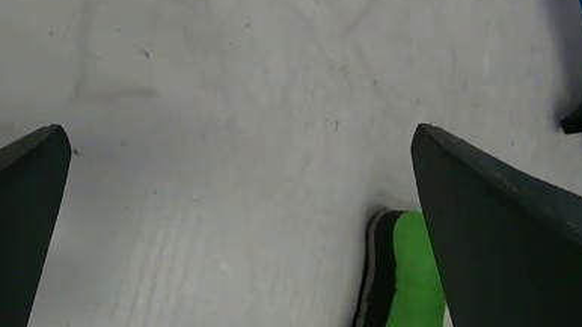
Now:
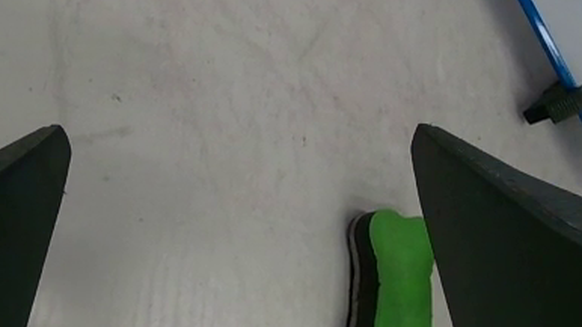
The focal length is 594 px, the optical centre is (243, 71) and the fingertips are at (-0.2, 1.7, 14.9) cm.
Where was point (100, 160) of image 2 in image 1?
[119, 122]
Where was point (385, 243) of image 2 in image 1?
[407, 247]
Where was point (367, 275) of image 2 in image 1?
[382, 276]
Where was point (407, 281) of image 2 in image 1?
[423, 289]
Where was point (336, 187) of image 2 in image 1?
[363, 179]
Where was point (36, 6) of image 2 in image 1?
out of view
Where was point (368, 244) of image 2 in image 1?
[389, 246]
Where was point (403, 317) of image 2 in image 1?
[413, 326]
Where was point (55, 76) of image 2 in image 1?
[79, 21]
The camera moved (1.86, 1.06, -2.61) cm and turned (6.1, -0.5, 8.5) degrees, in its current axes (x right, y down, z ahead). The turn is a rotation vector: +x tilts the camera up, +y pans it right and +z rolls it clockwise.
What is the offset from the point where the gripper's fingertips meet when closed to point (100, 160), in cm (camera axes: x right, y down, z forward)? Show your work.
Match in image 1: (119, 122)
Lens distortion: small
Without the rotation = (119, 122) rotated by (-6.1, 0.5, -8.5) degrees = (136, 204)
Shift in y = 204 − 160 = 44 px
Pixels from centre = 204 − 71 = 133 px
Depth = (focal length × move down − pixels from centre × move ahead) / shift = (594 × 1.06 − 133 × (-2.61)) / 44 = (629.64 − (-347.13)) / 44 = 976.77 / 44 = 22.2 cm
Right of the camera = (x − centre x) × depth / focal length = (100 − 243) × 22.2 / 594 = -5.3 cm
Down from the camera = (y − centre y) × depth / focal length = (160 − 71) × 22.2 / 594 = 3.3 cm
From the fingertips = (right, down, depth) − fingertips = (-5.3, 3.3, 22.2) − (-0.2, 1.7, 14.9) = (-5.1, 1.6, 7.3) cm
Is that point where the fingertips would close? no
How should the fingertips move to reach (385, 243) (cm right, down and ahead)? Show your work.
Match in image 1: (407, 247)
Lens distortion: small
Without the rotation = (407, 247) rotated by (-6.1, 0.5, -8.5) degrees = (449, 291)
Shift in x = 449 − 385 = 64 px
Pixels from centre = 449 − 243 = 206 px
Depth = (focal length × move right − pixels from centre × move ahead) / shift = (594 × 1.86 − 206 × (-2.61)) / 64 = (1104.84 − (-537.66)) / 64 = 1642.5 / 64 = 25.7 cm
Right of the camera = (x − centre x) × depth / focal length = (385 − 243) × 25.7 / 594 = 6.1 cm
Down from the camera = (y − centre y) × depth / focal length = (243 − 71) × 25.7 / 594 = 7.4 cm
From the fingertips = (right, down, depth) − fingertips = (6.1, 7.4, 25.7) − (-0.2, 1.7, 14.9) = (6.3, 5.7, 10.8) cm
Is that point where the fingertips would close? no
